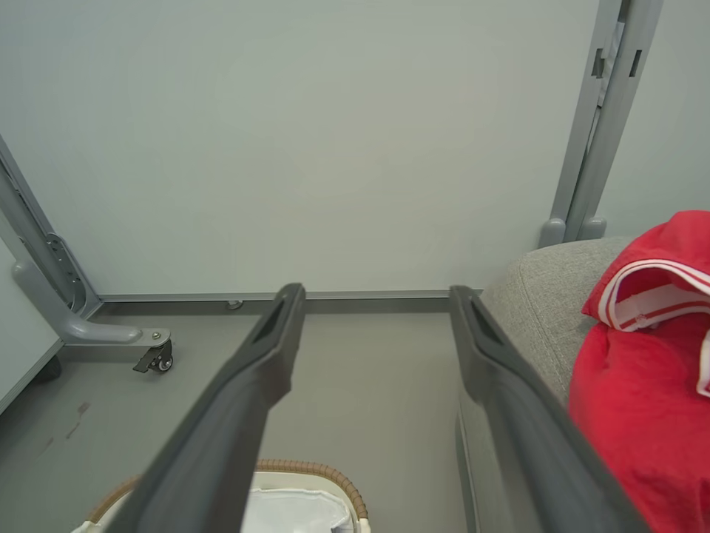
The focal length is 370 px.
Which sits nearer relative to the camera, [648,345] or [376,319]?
[648,345]

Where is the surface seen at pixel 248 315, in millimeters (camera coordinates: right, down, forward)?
(-243, 113, 831)

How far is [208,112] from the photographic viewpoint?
0.563 m

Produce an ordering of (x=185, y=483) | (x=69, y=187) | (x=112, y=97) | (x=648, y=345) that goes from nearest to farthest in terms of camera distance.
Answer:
(x=185, y=483), (x=648, y=345), (x=112, y=97), (x=69, y=187)

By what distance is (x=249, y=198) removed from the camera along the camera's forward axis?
2.114 ft

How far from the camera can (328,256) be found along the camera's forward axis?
70.1cm

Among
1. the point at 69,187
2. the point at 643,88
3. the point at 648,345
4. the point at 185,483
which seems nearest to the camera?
the point at 185,483

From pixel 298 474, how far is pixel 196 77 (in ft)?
1.820

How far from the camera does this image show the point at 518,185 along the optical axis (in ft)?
1.951

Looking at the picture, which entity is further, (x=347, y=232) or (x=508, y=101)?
(x=347, y=232)

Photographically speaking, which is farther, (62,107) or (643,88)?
(62,107)

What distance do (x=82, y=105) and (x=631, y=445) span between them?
2.527 ft

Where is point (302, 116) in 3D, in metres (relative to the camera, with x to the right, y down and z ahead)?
(-0.080, -0.231, 0.558)

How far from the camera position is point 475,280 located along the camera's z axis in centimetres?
71.0

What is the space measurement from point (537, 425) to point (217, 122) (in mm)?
619

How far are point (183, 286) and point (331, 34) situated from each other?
22.23 inches

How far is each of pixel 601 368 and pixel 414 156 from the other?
444 millimetres

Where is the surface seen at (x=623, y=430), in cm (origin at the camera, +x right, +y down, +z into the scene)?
(12.9, 7.9, 16.7)

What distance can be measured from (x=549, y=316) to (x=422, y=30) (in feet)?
1.350

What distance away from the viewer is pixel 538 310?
31.2 cm

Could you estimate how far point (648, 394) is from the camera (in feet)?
0.594

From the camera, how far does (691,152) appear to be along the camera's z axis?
53.6 centimetres

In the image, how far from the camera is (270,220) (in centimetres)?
66.6
